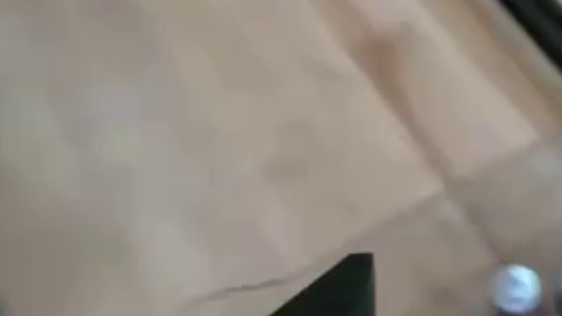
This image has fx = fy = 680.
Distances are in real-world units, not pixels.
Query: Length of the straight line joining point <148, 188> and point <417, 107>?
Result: 14.7 cm
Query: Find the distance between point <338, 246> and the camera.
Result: 33.3 cm
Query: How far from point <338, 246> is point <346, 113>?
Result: 7.7 cm
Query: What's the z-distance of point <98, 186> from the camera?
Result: 37.2 cm
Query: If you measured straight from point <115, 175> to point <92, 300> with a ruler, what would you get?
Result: 6.6 cm
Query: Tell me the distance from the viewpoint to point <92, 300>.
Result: 34.2 cm
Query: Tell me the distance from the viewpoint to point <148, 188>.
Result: 36.7 cm
